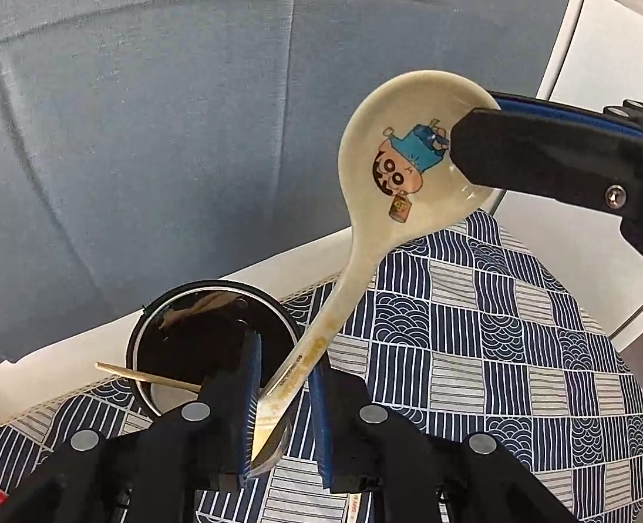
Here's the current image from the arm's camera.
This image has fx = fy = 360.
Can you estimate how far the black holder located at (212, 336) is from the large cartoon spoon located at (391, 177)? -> 18.6cm
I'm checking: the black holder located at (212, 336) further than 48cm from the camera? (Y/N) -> N
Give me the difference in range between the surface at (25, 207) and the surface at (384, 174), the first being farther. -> 10.1cm
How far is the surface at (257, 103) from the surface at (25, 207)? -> 19.7cm
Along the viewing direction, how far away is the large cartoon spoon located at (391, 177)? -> 9.3cm
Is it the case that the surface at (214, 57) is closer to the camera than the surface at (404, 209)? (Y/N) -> N
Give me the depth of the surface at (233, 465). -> 6.7cm
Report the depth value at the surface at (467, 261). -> 50.7cm
